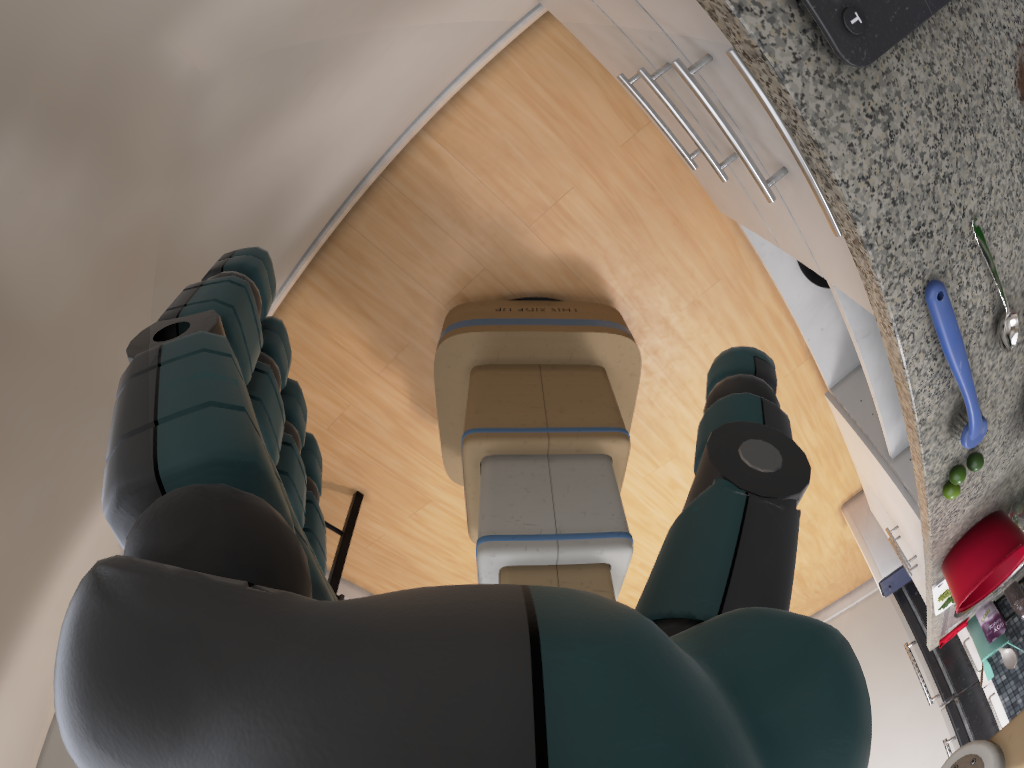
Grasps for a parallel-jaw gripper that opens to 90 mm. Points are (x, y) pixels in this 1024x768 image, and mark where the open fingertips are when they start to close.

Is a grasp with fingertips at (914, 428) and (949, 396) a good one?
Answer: No

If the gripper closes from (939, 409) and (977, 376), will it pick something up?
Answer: Yes

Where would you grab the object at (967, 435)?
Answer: [[937, 396], [972, 357]]

